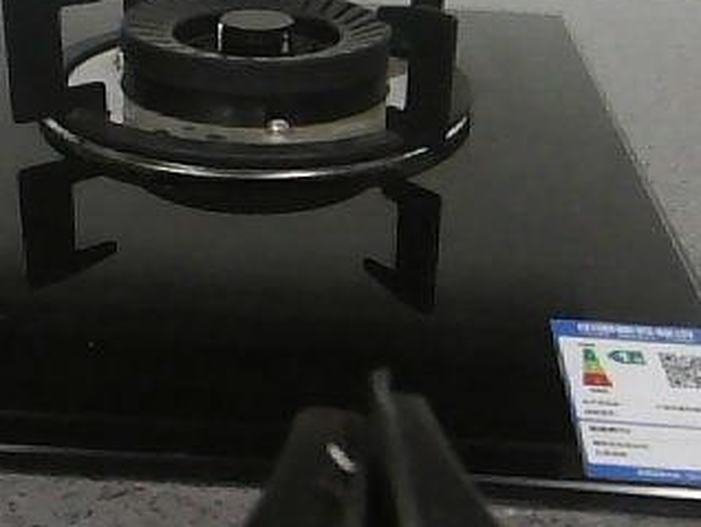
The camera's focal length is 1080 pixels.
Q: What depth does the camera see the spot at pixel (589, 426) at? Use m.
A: Somewhere near 0.26 metres.
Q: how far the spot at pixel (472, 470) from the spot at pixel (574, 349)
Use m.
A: My estimate is 0.06 metres.
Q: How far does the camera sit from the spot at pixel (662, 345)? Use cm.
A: Somewhere near 29 centimetres.
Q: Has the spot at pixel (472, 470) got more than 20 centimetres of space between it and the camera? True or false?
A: true
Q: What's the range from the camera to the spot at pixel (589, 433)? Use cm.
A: Close to 25 centimetres.
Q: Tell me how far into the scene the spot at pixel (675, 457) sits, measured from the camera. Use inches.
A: 10 inches, roughly.
